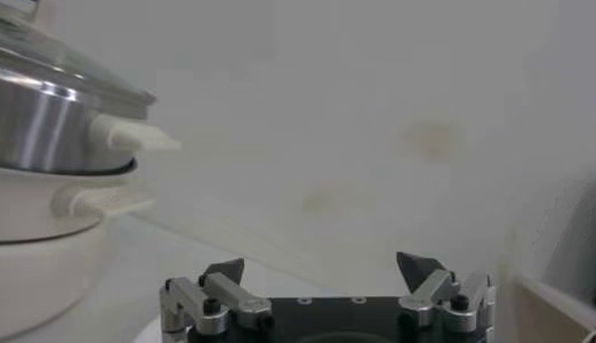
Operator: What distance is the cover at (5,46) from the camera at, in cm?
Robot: approx. 23.8 cm
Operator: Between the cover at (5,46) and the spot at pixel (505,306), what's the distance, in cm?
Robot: approx. 80.6 cm
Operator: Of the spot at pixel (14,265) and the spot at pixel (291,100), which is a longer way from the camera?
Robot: the spot at pixel (291,100)
